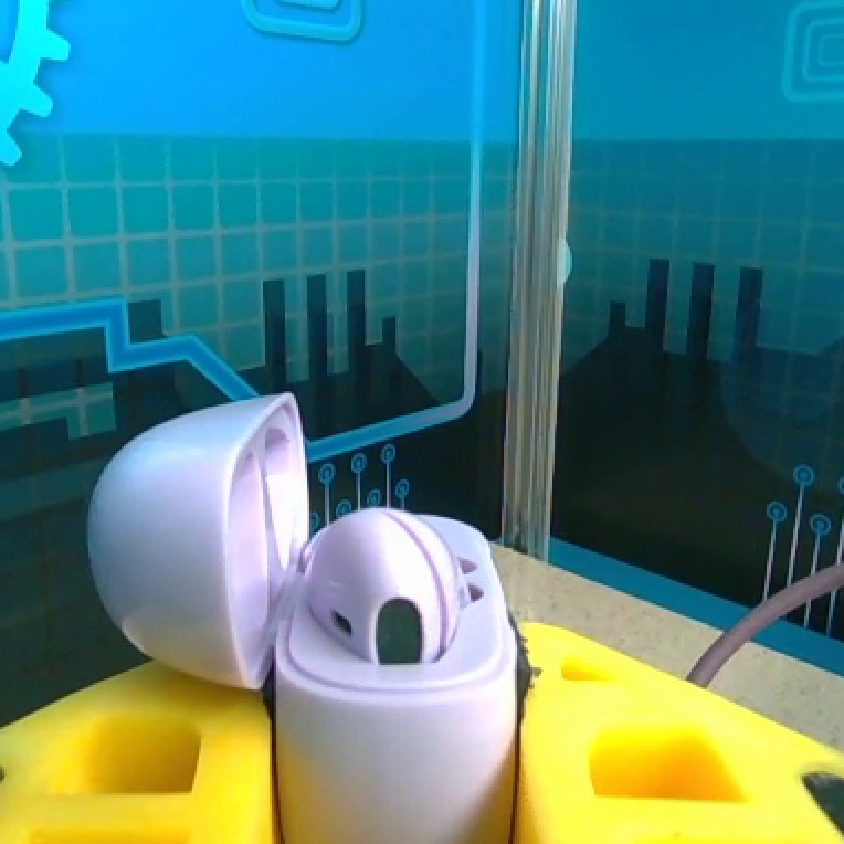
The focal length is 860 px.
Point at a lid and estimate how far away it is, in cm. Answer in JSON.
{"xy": [197, 515], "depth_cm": 6.7}
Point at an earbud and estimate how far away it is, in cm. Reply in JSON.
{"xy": [383, 584], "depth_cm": 6.8}
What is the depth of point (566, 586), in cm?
80.1
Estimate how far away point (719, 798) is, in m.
0.06
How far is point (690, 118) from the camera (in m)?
0.75
